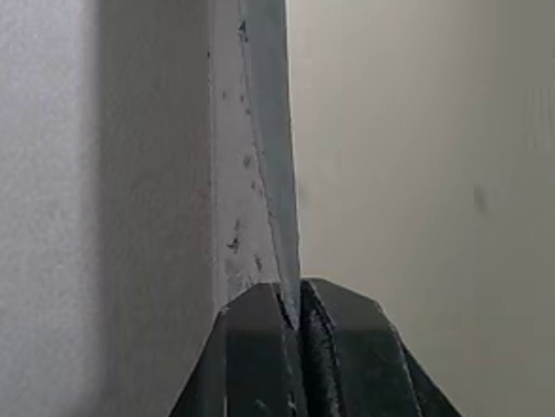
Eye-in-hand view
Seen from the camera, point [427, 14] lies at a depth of 6.0 inches.
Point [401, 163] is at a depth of 5.5 inches.
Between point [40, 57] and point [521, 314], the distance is 3.8 inches.
